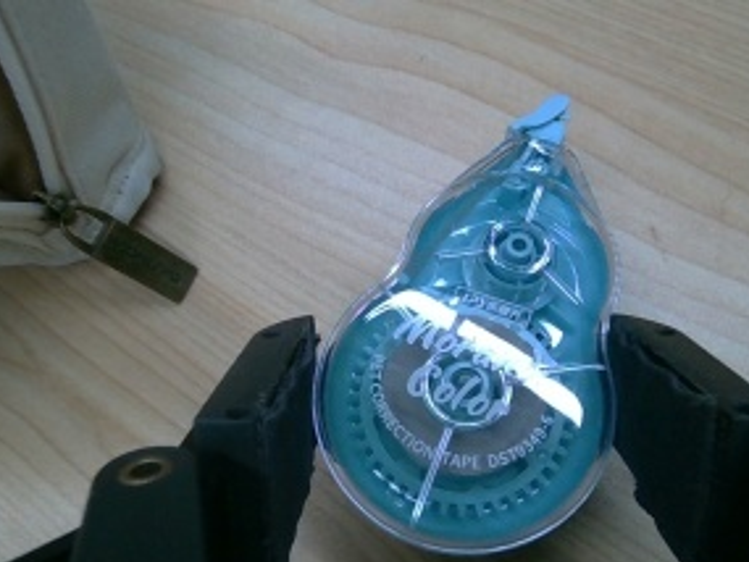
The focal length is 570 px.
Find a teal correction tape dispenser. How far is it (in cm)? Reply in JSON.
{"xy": [463, 400], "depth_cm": 7.9}
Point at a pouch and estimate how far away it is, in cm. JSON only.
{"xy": [9, 164], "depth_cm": 10.6}
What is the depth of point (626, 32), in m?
0.155
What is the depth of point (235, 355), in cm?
12.7
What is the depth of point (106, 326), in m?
0.129
